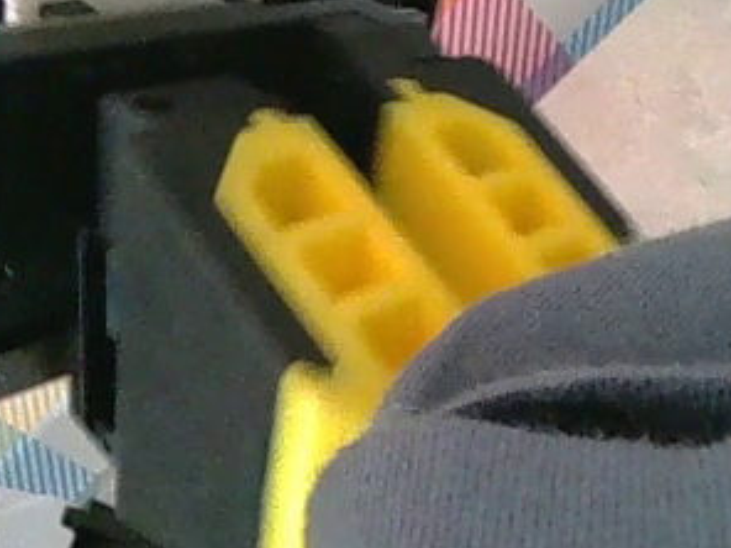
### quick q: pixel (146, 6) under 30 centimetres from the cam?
yes

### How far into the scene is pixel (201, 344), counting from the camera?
10.8 centimetres

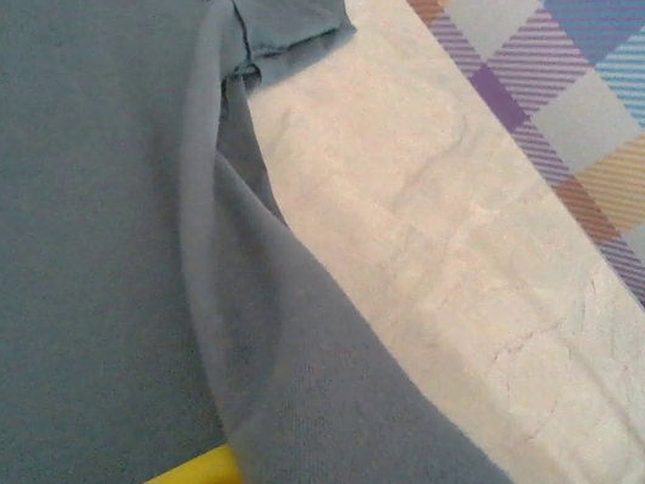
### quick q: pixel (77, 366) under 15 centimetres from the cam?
no

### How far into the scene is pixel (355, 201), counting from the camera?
41.2 centimetres

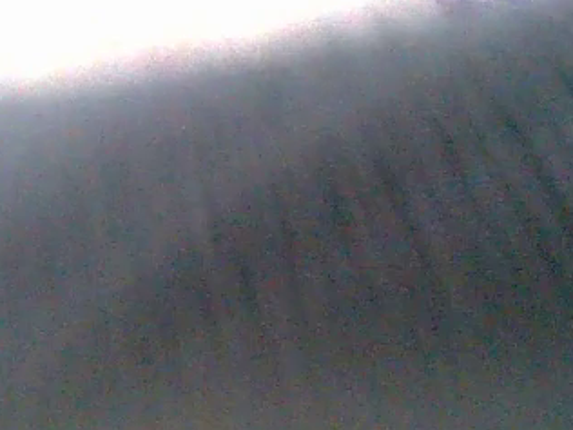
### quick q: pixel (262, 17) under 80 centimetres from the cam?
yes

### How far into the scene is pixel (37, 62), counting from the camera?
37.2 centimetres

